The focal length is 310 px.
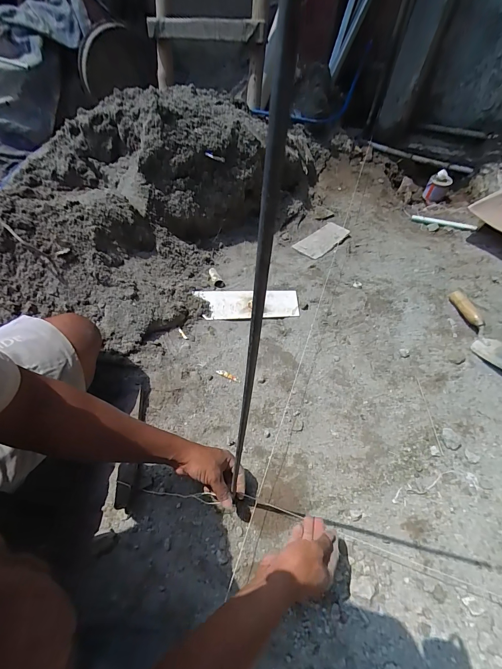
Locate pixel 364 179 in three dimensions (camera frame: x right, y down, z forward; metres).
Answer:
(0.531, -0.724, 1.443)

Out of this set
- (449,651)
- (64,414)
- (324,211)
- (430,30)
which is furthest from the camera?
(430,30)

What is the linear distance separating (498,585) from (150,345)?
31.43 inches

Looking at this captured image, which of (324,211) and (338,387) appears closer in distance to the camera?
(338,387)

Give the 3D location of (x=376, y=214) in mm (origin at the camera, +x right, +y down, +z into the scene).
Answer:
(530, -508, 1306)

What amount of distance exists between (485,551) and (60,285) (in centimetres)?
98.8

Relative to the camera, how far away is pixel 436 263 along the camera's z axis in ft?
3.545

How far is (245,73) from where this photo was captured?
1.555m

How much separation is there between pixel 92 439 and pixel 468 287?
1112mm

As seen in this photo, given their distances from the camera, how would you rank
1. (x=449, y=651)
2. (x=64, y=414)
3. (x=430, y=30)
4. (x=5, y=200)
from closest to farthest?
(x=64, y=414)
(x=449, y=651)
(x=5, y=200)
(x=430, y=30)

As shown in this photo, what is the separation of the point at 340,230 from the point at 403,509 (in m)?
0.943

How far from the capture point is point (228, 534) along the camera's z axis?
1.775ft

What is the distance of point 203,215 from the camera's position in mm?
1014

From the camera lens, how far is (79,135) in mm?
1047

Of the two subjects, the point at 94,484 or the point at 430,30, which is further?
the point at 430,30

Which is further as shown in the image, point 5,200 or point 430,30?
point 430,30

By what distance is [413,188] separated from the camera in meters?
1.649

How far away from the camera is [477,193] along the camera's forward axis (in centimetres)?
149.7

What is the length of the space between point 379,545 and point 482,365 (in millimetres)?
534

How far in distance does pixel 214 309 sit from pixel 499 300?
87.9cm

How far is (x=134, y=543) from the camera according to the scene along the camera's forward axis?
528mm

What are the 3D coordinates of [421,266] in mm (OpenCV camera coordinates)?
(585, -235, 1062)

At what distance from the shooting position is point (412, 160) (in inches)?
66.13
